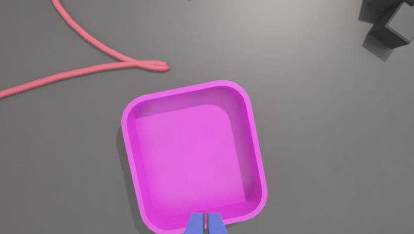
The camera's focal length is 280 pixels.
viewer distance to the tray at (194, 155) (cm) = 27.1
depth reading for the block at (395, 25) (cm) = 24.4
camera range to the surface at (380, 172) (cm) = 27.9
range to the surface at (111, 206) (cm) = 27.4
the surface at (108, 123) camera depth (cm) = 27.0
the surface at (318, 19) depth (cm) = 27.0
d(the surface at (318, 19), the tray at (194, 155)) (cm) = 17.7
measured distance the block at (395, 25) to the surface at (108, 123) (cm) = 27.3
